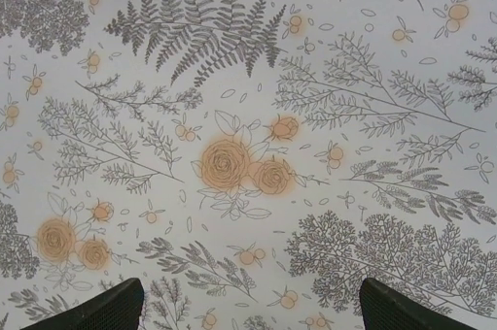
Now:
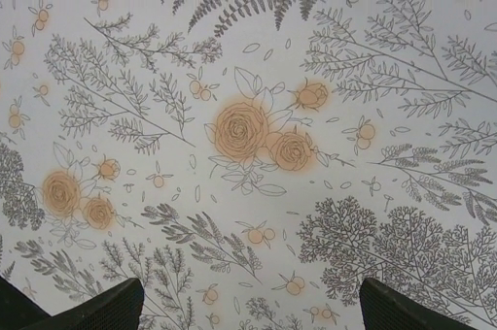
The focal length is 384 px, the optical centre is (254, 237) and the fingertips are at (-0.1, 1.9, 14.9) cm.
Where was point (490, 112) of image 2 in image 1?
[435, 127]
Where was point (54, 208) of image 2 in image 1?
[49, 254]
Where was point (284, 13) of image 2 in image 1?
[253, 63]
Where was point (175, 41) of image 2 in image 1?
[160, 93]
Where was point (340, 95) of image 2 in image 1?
[309, 125]
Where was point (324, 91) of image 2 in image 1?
[295, 123]
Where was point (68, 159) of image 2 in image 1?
[62, 206]
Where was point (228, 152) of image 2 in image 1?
[214, 184]
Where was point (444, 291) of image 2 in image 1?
[424, 286]
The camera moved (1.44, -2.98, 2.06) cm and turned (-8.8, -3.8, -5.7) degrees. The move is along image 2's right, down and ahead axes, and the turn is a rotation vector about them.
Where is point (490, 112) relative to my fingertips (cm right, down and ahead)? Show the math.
In image 1: (435, 127)
Lens distortion: small
With the camera's turn undone = (435, 127) rotated by (8.8, 3.8, 5.7) degrees = (493, 76)
Disparity in y = 76 − 112 = -36 px
Pixels from centre = 76 − 237 = -161 px
Depth = (focal length × move down − pixels from centre × move ahead) ÷ disparity = (384 × (-2.98) − (-161) × 2.06) ÷ (-36) = (-1144.32 − (-331.66)) ÷ (-36) = -812.66 ÷ (-36) = 22.6 cm
Right of the camera ≈ 14.1 cm
Down from the camera ≈ -7.5 cm
From the fingertips = (right, down, depth) − fingertips = (14.1, -7.5, 22.6) − (-0.1, 1.9, 14.9) = (14.2, -9.4, 7.7) cm
Is that point where the fingertips would close? no
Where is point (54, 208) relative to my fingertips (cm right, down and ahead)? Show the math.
In image 1: (49, 254)
Lens distortion: small
With the camera's turn undone = (49, 254) rotated by (8.8, 3.8, 5.7) degrees = (81, 177)
Disparity in y = 177 − 208 = -31 px
Pixels from centre = 177 − 237 = -60 px
Depth = (focal length × move down − pixels from centre × move ahead) ÷ disparity = (384 × (-2.98) − (-60) × 2.06) ÷ (-31) = (-1144.32 − (-123.6)) ÷ (-31) = -1020.72 ÷ (-31) = 32.9 cm
Right of the camera ≈ -17.3 cm
Down from the camera ≈ -2.5 cm
From the fingertips = (right, down, depth) − fingertips = (-17.3, -2.5, 32.9) − (-0.1, 1.9, 14.9) = (-17.2, -4.4, 18.0) cm
Is that point where the fingertips would close? no
